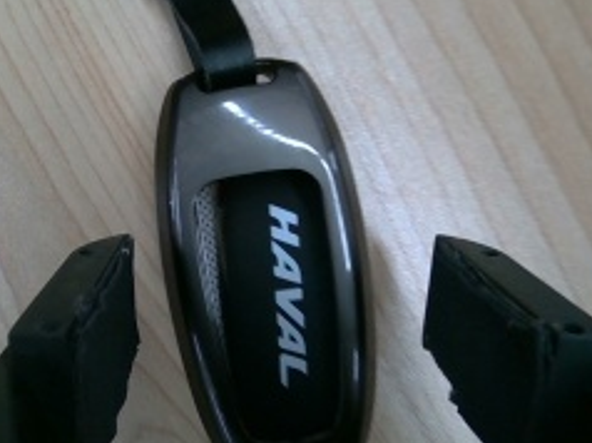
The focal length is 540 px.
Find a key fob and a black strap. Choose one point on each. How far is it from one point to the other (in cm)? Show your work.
Key fob: at (257, 200), depth ≈ 10.6 cm
Black strap: at (220, 46), depth ≈ 10.7 cm
Offset across the image ≈ 3.2 cm
Depth offset = 10.7 - 10.6 = 0.1 cm
Distance = sqrt(offset across the image^2 + depth offset^2) = sqrt(3.2^2 + 0.1^2) = 3.2 cm
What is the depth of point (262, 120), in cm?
10.5
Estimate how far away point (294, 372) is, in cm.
10.7
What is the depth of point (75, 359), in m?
0.067
